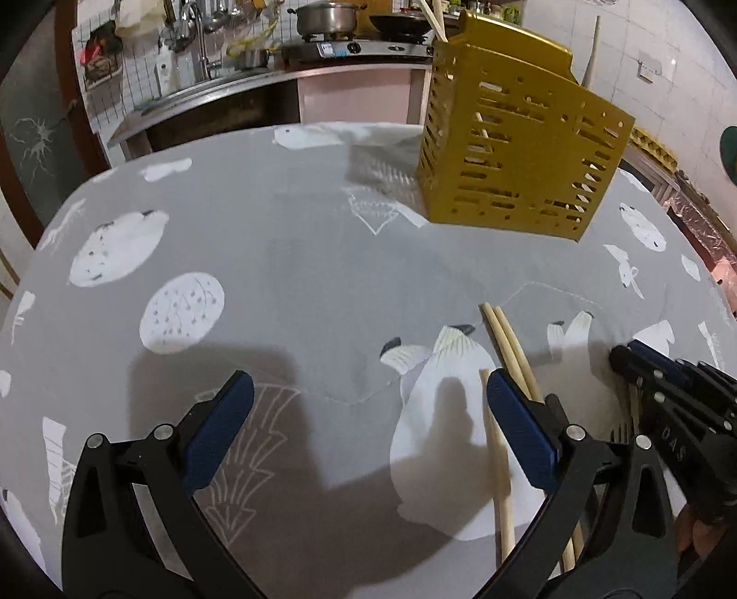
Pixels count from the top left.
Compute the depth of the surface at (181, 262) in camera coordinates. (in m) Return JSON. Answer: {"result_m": 0.165}
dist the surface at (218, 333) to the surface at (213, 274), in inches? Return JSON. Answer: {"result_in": 1.7}
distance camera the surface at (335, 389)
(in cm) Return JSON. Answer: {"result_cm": 12.5}
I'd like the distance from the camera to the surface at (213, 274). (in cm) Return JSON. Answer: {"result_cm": 16.0}
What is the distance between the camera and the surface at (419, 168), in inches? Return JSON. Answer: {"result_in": 9.1}
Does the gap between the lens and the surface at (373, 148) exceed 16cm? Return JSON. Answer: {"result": true}
